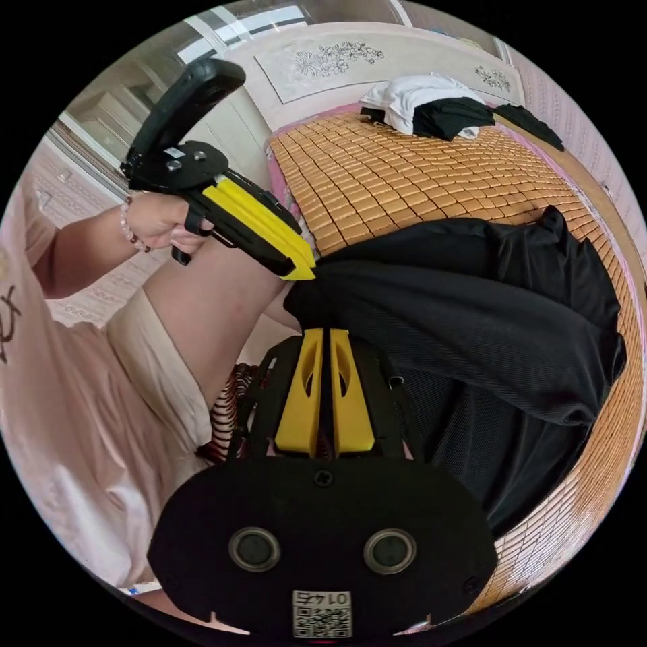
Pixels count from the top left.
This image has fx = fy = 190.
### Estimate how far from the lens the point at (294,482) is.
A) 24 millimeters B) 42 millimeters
B) 42 millimeters

